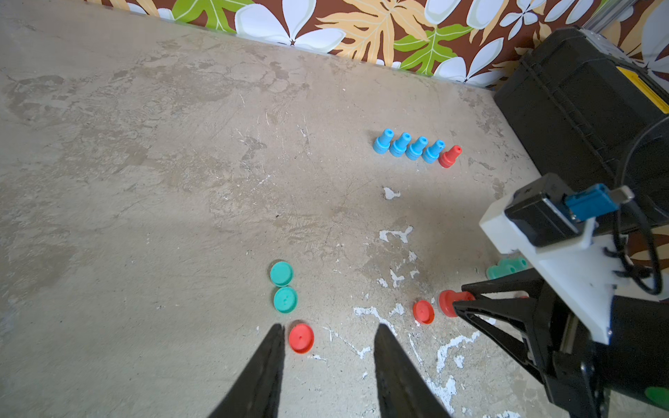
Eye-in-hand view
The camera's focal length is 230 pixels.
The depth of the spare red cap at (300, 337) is 9.8 inches.
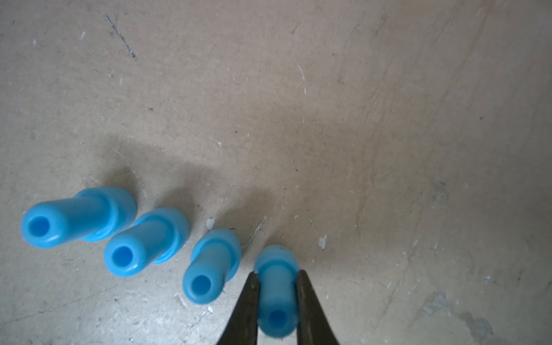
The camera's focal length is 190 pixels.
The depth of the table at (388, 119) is 5.2 inches.
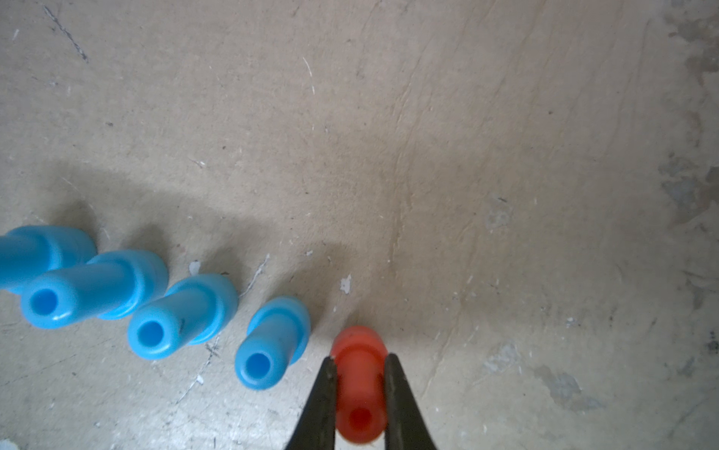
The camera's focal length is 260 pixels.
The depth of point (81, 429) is 4.5 inches.
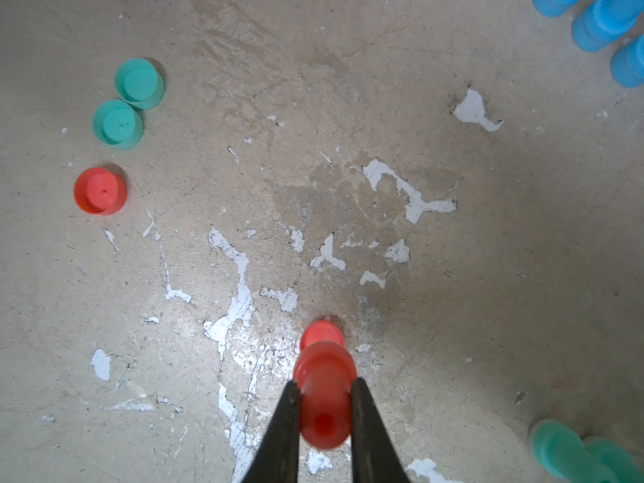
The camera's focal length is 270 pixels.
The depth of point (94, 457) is 6.4 inches.
